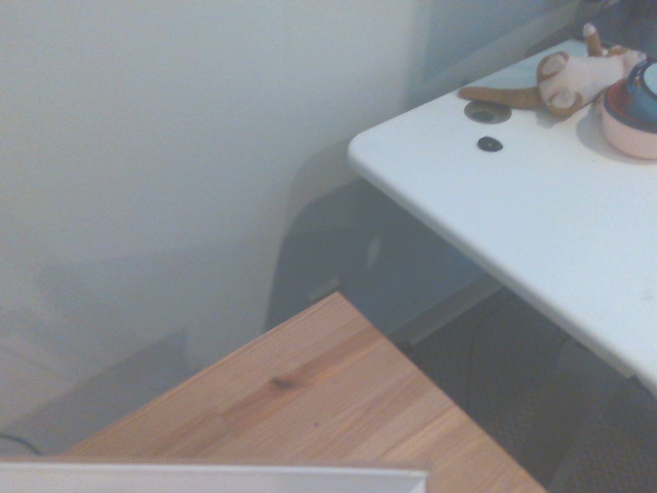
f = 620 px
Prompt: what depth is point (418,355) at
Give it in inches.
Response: 59.9

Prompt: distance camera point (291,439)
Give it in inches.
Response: 21.9

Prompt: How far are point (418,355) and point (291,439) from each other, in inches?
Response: 39.4

